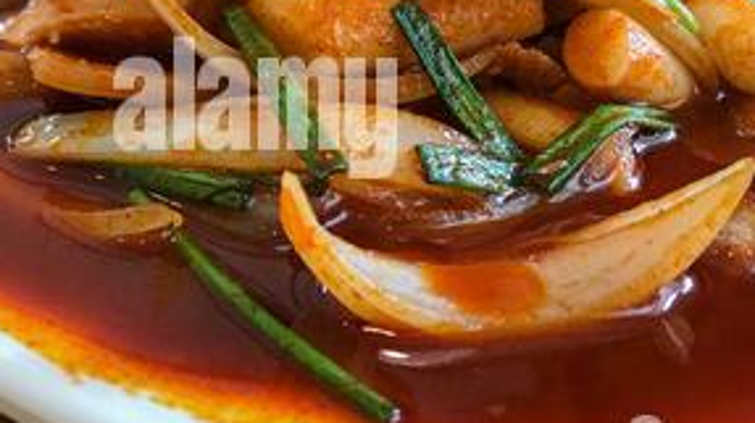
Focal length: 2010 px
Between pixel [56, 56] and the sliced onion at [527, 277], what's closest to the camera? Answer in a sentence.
The sliced onion at [527, 277] is closer.
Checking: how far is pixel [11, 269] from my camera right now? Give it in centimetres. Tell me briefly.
28.5 centimetres.
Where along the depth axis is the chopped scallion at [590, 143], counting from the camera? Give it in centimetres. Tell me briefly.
30.1 centimetres, roughly.
